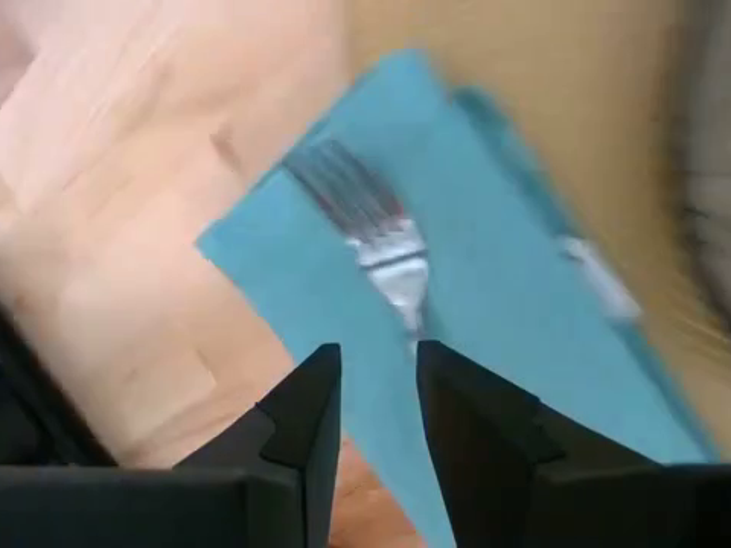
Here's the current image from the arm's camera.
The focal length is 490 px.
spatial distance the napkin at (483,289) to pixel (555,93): 7 cm
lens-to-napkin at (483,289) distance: 18 cm
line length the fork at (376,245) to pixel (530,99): 7 cm
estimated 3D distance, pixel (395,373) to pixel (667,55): 14 cm
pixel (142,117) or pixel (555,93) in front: pixel (555,93)
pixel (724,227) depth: 15 cm
